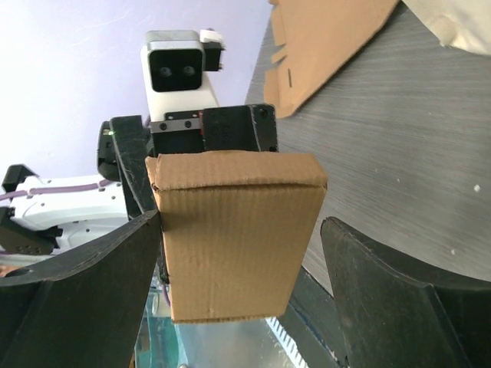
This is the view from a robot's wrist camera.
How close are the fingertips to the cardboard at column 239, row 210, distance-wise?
0.008 m
